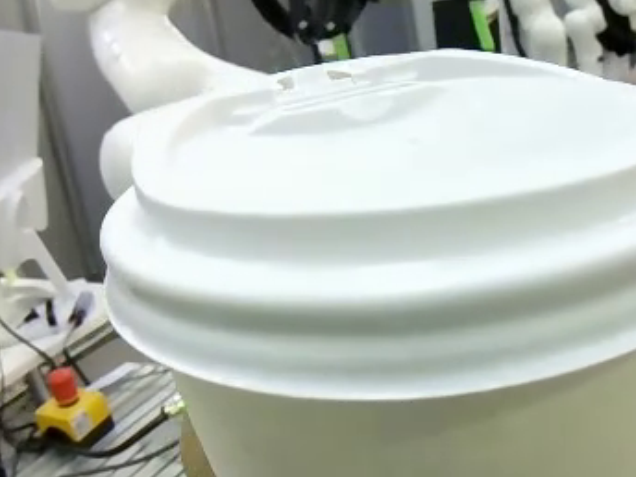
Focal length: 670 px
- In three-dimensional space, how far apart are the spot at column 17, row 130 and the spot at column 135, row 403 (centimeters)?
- It's about 52 centimeters.
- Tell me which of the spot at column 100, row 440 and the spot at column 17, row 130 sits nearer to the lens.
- It looks like the spot at column 100, row 440 is nearer.
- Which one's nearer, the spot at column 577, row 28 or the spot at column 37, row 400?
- The spot at column 37, row 400, I think.
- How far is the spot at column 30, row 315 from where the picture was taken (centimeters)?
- That's 102 centimeters.
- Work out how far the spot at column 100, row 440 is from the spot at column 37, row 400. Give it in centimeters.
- I'd say 12 centimeters.
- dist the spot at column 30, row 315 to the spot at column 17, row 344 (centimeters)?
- Somewhere around 8 centimeters.
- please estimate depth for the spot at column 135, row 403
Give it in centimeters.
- I'd say 94 centimeters.
